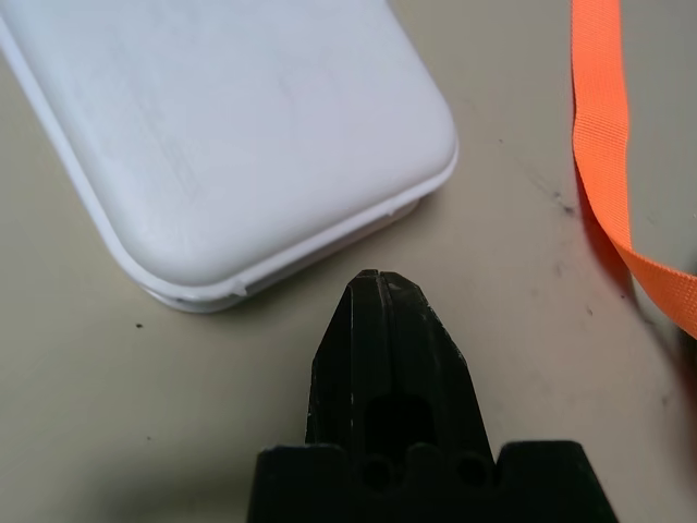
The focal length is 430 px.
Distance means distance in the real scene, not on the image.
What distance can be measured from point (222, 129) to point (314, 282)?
0.047 meters

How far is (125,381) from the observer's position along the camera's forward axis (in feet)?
0.320

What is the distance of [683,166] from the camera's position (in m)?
0.179

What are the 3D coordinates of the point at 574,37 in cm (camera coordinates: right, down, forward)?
(9.8, -9.5, 17.9)

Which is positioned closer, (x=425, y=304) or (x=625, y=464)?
(x=425, y=304)

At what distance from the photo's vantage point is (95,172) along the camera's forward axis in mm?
89

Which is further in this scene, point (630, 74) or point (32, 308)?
point (630, 74)

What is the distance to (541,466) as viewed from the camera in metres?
0.062

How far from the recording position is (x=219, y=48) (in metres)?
0.101

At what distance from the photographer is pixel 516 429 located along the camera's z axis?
0.420 feet

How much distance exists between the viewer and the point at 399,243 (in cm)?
13.2

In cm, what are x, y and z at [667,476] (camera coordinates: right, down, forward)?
(10.8, 7.2, 14.2)

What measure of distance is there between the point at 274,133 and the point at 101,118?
37 millimetres

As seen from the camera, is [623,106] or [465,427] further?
[623,106]

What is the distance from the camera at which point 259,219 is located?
0.309 feet

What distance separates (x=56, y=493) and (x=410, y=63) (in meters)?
0.132

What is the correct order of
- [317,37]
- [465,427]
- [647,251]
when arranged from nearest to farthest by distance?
[465,427], [317,37], [647,251]

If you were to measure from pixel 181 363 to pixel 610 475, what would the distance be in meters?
0.135

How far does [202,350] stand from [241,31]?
78 mm

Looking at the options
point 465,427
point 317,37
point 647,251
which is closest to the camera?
point 465,427

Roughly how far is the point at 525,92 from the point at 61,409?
178mm

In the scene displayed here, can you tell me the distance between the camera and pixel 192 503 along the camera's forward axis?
0.097 m

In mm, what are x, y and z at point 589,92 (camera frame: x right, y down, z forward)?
(102, -69, 174)
